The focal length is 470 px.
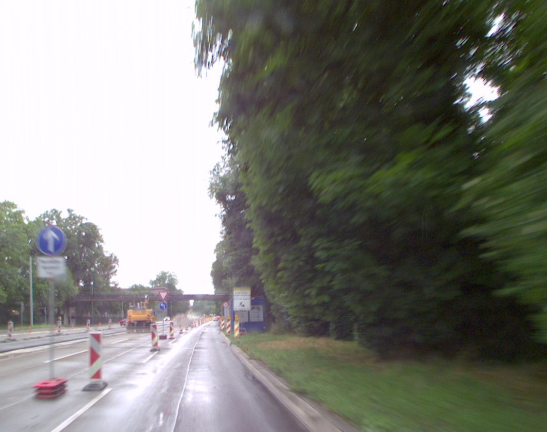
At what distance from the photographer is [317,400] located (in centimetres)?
768

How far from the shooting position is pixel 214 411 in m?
7.26

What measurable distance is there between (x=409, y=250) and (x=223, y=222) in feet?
140

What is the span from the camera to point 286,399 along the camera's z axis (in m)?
8.01

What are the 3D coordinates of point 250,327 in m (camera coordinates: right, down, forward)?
(-1.80, 8.26, 35.17)

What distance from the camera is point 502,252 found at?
6.73m

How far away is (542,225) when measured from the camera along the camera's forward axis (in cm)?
545

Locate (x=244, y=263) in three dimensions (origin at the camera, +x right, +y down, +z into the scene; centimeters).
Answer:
(-311, 456, 4655)

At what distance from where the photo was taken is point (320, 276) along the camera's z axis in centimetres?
1116

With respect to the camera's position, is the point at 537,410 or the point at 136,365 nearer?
the point at 537,410

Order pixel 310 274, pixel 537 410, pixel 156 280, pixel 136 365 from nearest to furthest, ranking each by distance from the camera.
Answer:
pixel 537 410 → pixel 310 274 → pixel 136 365 → pixel 156 280

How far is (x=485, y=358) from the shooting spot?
11659mm

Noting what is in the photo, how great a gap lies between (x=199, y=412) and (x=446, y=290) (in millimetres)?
5789

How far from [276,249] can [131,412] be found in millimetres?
5735

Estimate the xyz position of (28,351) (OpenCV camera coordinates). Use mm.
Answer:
(-11896, 6288, 20553)

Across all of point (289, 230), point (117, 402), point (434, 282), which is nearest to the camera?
point (117, 402)

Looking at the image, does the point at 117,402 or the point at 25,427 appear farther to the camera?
the point at 117,402

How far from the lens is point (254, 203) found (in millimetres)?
11607

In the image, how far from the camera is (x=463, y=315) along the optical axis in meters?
10.8

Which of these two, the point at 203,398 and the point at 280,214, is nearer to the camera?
the point at 203,398

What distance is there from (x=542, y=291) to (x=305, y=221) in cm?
662

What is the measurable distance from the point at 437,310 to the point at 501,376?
6.52 feet

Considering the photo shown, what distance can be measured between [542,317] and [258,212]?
7.68 m
